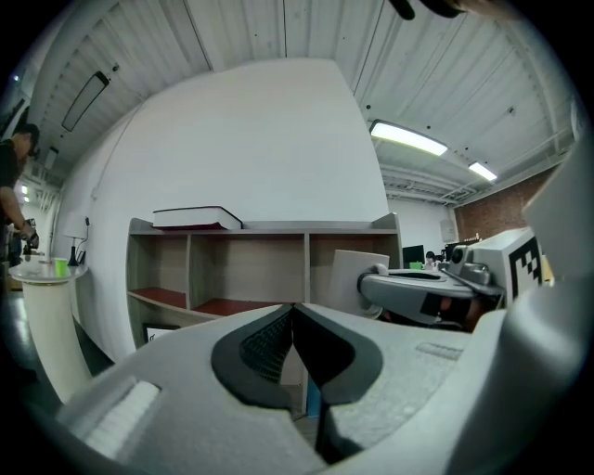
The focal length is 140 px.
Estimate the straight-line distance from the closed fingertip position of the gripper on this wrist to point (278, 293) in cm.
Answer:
34.3

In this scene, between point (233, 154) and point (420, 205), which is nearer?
point (233, 154)

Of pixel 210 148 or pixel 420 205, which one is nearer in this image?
pixel 210 148

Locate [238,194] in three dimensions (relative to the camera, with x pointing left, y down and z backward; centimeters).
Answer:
(20.0, -14.8, -47.0)

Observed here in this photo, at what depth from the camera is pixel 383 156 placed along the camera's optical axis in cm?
197.9

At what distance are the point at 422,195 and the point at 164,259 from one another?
4722 millimetres

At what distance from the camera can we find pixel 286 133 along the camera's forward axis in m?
0.521

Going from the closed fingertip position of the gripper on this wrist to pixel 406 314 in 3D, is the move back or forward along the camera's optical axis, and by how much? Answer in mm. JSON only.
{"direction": "back", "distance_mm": 25}

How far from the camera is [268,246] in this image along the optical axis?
447mm

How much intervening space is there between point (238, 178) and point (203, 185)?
150 millimetres

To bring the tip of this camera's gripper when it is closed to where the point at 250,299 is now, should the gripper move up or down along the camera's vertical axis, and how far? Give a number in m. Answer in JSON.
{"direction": "down", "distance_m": 0.151}

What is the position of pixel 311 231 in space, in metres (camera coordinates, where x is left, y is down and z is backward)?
(-0.038, -0.010, -0.326)

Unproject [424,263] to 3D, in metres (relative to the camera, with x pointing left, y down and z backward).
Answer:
(-2.290, 0.498, -1.936)

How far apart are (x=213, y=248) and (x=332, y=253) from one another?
39.6 centimetres

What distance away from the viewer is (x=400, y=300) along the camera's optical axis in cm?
9.3

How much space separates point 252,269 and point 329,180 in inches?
16.18

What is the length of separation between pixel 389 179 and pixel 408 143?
1.763 m

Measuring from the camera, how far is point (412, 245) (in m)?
2.984

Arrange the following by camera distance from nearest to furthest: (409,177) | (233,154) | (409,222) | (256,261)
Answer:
(256,261) < (233,154) < (409,177) < (409,222)

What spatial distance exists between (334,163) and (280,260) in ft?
1.357

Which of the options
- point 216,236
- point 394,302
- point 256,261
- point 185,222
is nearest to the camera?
point 394,302

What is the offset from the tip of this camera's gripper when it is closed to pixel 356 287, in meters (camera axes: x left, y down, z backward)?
(-0.061, 0.004, -0.034)

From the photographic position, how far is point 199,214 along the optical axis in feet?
0.931

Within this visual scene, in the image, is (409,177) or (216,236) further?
(409,177)

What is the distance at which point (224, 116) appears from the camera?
545mm

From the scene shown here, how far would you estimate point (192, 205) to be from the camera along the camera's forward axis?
461 millimetres

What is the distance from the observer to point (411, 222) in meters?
3.081
